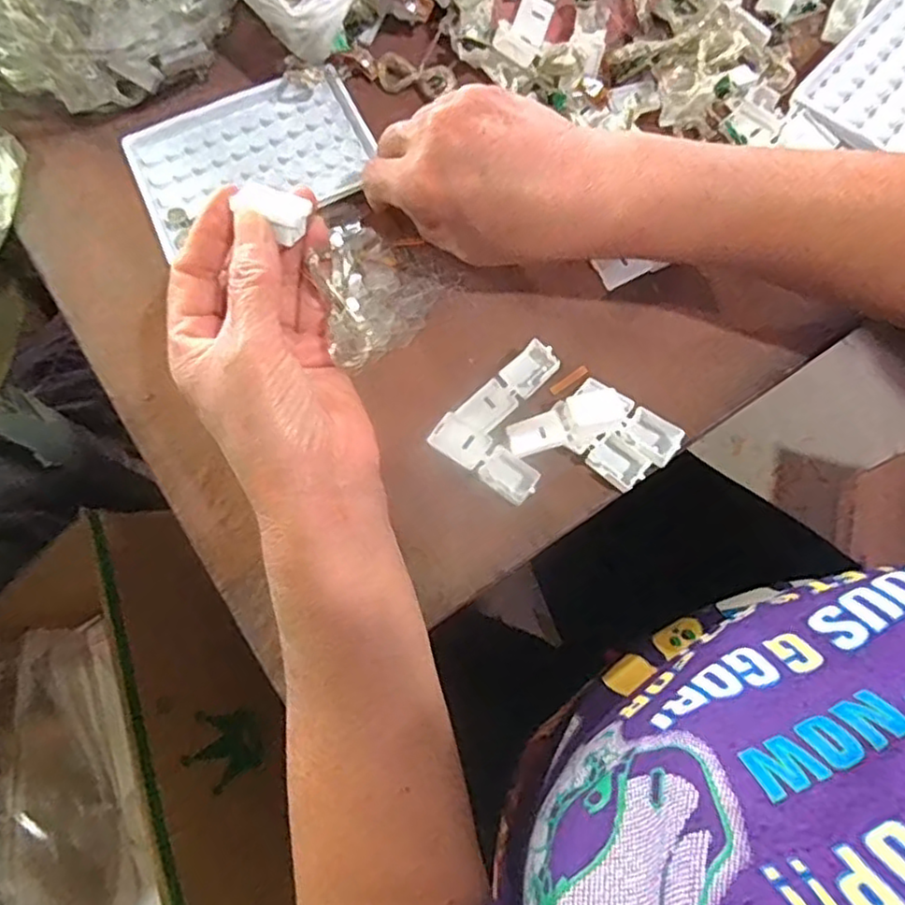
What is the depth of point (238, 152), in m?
0.382
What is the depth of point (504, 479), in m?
0.320
